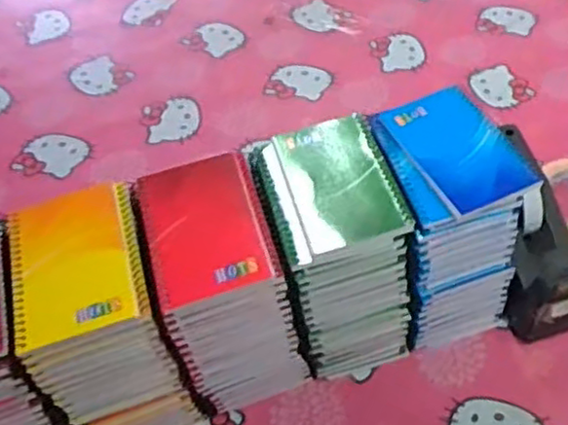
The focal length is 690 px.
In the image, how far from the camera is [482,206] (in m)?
0.538

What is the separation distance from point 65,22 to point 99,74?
13.1 cm

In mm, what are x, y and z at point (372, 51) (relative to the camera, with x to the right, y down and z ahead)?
(124, -226, 947)

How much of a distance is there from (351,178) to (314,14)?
51.6cm

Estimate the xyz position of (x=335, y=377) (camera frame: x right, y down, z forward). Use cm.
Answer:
(5.0, 15.6, 66.4)

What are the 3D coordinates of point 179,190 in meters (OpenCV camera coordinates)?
(-0.082, -0.019, 0.571)

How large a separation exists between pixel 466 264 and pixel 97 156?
502 millimetres

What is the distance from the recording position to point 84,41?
1.021m

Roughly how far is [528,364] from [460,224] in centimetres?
19.5

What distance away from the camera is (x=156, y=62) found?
983 mm

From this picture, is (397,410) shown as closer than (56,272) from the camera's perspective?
No

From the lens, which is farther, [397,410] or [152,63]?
[152,63]

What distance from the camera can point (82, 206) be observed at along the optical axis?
571 millimetres

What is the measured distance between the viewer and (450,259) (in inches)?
22.40

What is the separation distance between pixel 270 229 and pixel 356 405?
20.9cm

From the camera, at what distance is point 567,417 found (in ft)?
1.997

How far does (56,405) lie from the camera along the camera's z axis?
0.563 m

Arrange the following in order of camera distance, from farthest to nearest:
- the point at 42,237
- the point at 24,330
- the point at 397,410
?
the point at 397,410 > the point at 42,237 > the point at 24,330

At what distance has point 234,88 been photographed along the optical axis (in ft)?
3.040

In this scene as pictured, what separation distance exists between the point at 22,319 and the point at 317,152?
10.07 inches

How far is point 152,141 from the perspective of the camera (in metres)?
0.892

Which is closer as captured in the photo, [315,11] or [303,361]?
[303,361]

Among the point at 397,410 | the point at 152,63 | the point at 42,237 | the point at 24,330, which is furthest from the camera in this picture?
the point at 152,63
